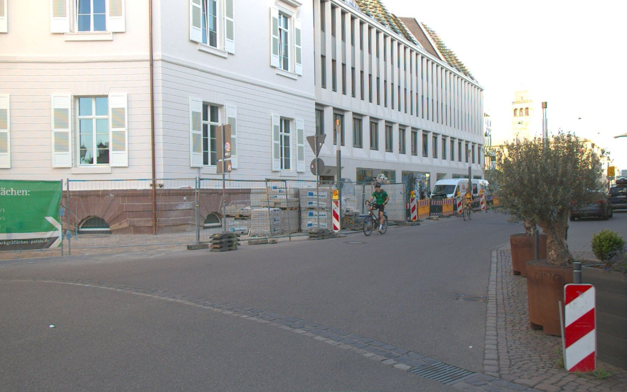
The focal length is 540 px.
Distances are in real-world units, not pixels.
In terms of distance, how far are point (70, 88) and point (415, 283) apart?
679 inches

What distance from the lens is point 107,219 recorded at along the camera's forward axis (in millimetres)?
21299

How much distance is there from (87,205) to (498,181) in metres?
18.7

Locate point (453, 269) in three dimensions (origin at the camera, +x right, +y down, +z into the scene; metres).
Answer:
(2.99, 1.50, 11.45)

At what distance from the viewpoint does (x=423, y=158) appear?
4668cm

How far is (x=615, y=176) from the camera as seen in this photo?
19.6 ft

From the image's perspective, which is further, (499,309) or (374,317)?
(499,309)

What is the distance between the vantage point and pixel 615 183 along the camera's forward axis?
597 cm

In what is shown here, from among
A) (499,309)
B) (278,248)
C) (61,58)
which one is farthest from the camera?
(61,58)

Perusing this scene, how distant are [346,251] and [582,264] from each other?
854cm

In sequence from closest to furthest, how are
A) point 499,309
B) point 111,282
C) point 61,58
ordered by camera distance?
1. point 499,309
2. point 111,282
3. point 61,58

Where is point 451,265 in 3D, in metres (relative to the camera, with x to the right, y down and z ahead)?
(3.08, 1.47, 11.98)

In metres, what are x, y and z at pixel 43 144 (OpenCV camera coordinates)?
(-10.63, -1.93, 21.22)

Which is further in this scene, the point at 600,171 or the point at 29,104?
the point at 29,104

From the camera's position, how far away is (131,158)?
21.2 metres

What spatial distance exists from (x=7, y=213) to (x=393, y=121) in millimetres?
31588

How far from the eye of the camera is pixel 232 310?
291 inches

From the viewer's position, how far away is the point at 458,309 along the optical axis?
301 inches

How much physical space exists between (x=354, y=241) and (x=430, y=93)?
34.5m

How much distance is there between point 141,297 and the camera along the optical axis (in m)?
8.23

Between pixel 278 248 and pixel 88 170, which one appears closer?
pixel 278 248

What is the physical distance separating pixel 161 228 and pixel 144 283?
39.6 feet

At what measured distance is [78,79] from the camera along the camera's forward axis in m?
21.2
